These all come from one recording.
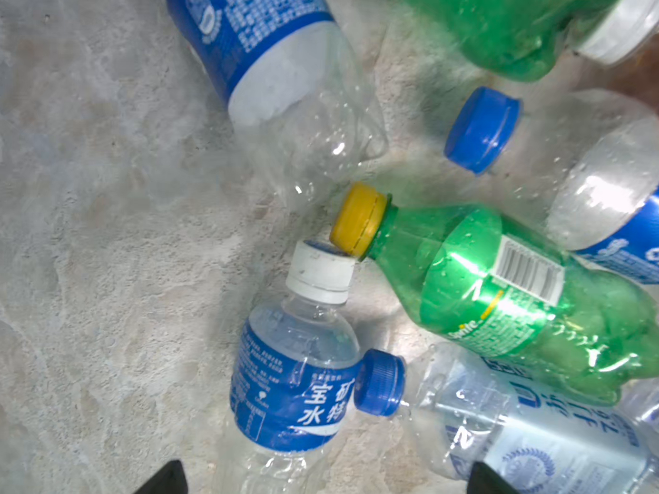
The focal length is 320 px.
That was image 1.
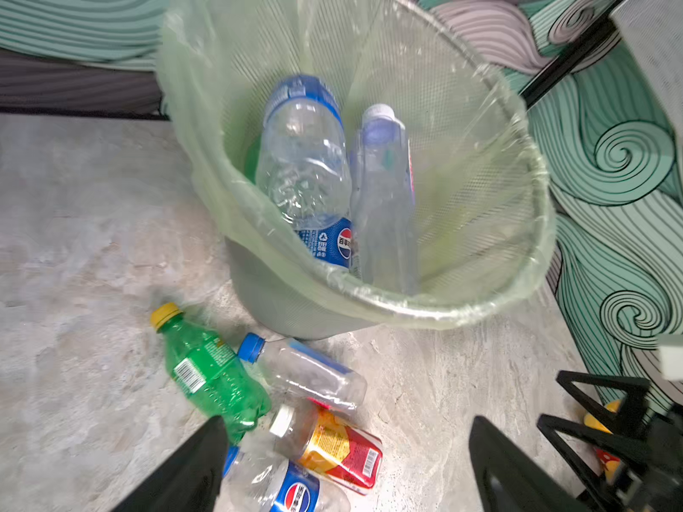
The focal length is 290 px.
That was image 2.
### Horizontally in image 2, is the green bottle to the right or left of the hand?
left

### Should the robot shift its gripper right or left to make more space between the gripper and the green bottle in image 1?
left

